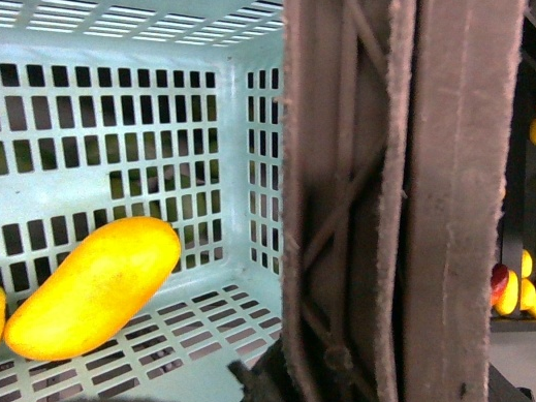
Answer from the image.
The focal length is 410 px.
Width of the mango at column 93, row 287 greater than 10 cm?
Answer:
no
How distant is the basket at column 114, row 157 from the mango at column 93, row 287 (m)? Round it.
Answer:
Best guess: 0.10 m.
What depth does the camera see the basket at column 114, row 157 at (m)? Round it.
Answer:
That's 0.30 m.
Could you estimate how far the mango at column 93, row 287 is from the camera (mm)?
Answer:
The depth is 257 mm.
